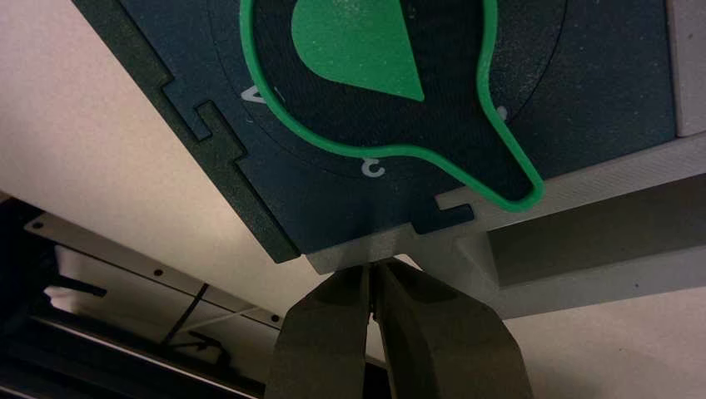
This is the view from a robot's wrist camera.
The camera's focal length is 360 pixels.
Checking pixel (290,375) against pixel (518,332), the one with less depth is pixel (290,375).
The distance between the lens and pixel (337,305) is 86 millimetres.
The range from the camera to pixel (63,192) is 255 millimetres.
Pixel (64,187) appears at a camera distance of 252 millimetres.
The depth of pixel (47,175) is 249 millimetres.
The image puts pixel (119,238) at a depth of 273 millimetres.
